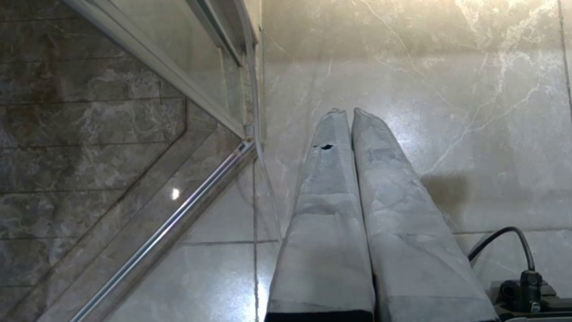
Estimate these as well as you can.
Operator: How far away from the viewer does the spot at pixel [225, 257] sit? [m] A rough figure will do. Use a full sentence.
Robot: Seen from the camera, the spot at pixel [225, 257] lies at a depth of 0.76 metres.
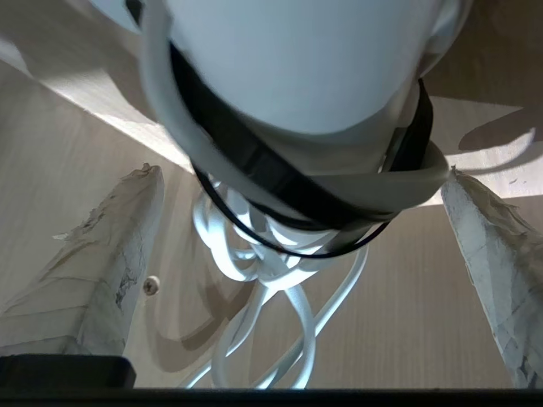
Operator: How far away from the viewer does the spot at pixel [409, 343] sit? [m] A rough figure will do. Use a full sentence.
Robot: Seen from the camera, the spot at pixel [409, 343] lies at a depth of 0.26 metres.
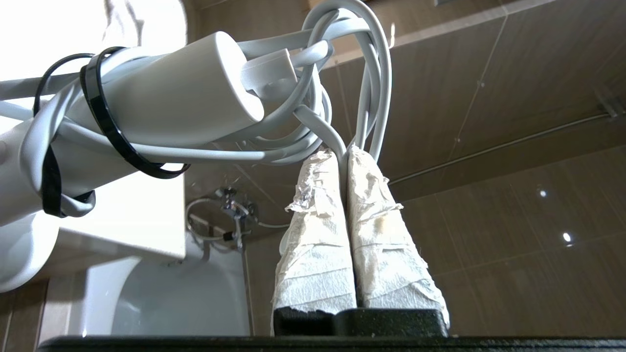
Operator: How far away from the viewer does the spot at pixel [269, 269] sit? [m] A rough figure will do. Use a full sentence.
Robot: Seen from the camera, the spot at pixel [269, 269] lies at a depth of 1.27 metres.
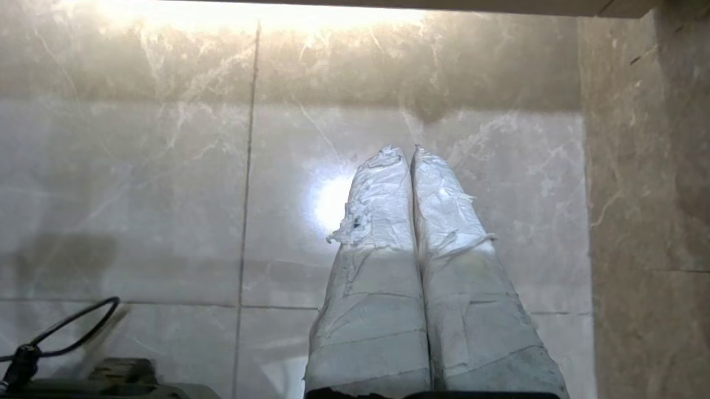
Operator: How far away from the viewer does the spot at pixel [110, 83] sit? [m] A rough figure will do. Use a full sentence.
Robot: Seen from the camera, the spot at pixel [110, 83] lies at a depth of 0.78 metres.
